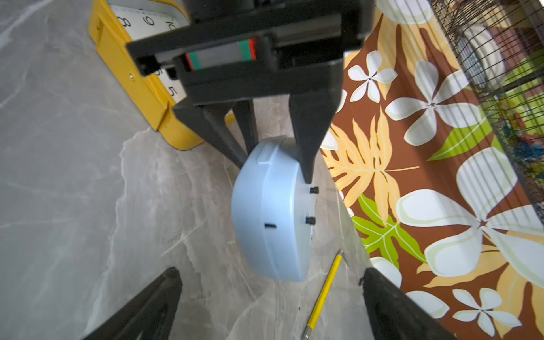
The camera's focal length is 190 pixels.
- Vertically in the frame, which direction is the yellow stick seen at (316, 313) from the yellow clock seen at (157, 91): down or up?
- Down.
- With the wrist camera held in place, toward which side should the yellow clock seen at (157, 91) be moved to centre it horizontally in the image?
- Right.
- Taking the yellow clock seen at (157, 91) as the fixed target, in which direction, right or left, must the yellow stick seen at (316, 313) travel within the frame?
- Left.
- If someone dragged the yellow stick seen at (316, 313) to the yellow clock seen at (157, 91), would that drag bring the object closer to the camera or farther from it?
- Closer.
